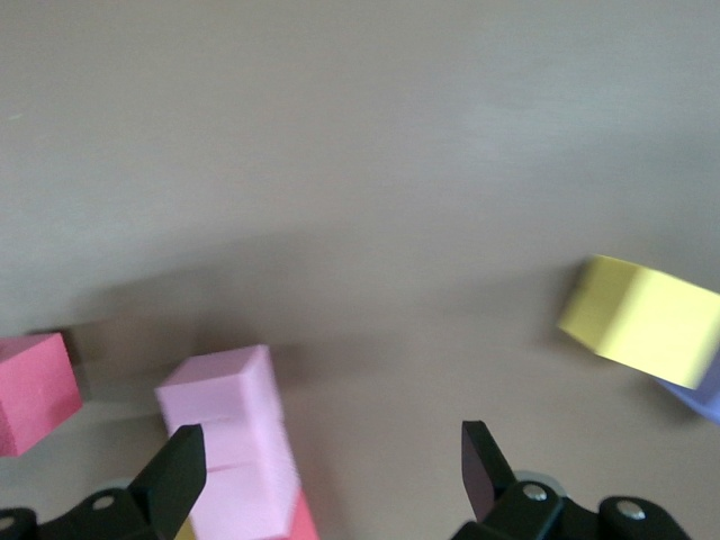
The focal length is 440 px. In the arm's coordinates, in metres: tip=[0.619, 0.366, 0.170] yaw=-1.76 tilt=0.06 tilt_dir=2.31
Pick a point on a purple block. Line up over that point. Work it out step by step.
Purple block: at (695, 402)
Going straight down, the gripper lands at: (354, 313)
Offset right in the picture ≈ 0.232 m
Offset up in the picture ≈ -0.049 m
Picture right, in the arm's axes = (cos(yaw), sin(yaw)) = (cos(-1.76), sin(-1.76)) = (-0.188, -0.982)
Picture up, in the arm's axes = (-sin(yaw), cos(yaw)) = (0.982, -0.188)
Move = offset right × picture right + offset up × picture up = 0.232 × (-0.188, -0.982) + (-0.049) × (0.982, -0.188) = (-0.092, -0.219) m
Goal = tip + move = (0.619, 0.366) + (-0.092, -0.219) = (0.527, 0.147) m
Distance to move = √((-0.092)² + (-0.219)²) = 0.238 m
Lined up before moving (within 0.02 m)? 0.238 ≥ 0.02, so no
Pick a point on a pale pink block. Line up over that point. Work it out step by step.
Pale pink block: at (231, 383)
Going straight down, the gripper lands at: (354, 313)
Offset right in the picture ≈ -0.076 m
Offset up in the picture ≈ -0.030 m
Picture right, in the arm's axes = (cos(yaw), sin(yaw)) = (cos(-1.76), sin(-1.76)) = (-0.188, -0.982)
Picture up, in the arm's axes = (-sin(yaw), cos(yaw)) = (0.982, -0.188)
Move = offset right × picture right + offset up × picture up = -0.076 × (-0.188, -0.982) + (-0.030) × (0.982, -0.188) = (-0.015, 0.080) m
Goal = tip + move = (0.619, 0.366) + (-0.015, 0.080) = (0.604, 0.446) m
Distance to move = √((-0.015)² + 0.080²) = 0.081 m
Lined up before moving (within 0.02 m)? 0.081 ≥ 0.02, so no
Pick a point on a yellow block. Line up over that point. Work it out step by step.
Yellow block: at (641, 317)
Going straight down, the gripper lands at: (354, 313)
Offset right in the picture ≈ 0.183 m
Offset up in the picture ≈ 0.013 m
Picture right, in the arm's axes = (cos(yaw), sin(yaw)) = (cos(-1.76), sin(-1.76)) = (-0.188, -0.982)
Picture up, in the arm's axes = (-sin(yaw), cos(yaw)) = (0.982, -0.188)
Move = offset right × picture right + offset up × picture up = 0.183 × (-0.188, -0.982) + 0.013 × (0.982, -0.188) = (-0.022, -0.182) m
Goal = tip + move = (0.619, 0.366) + (-0.022, -0.182) = (0.597, 0.184) m
Distance to move = √((-0.022)² + (-0.182)²) = 0.183 m
Lined up before moving (within 0.02 m)? 0.183 ≥ 0.02, so no
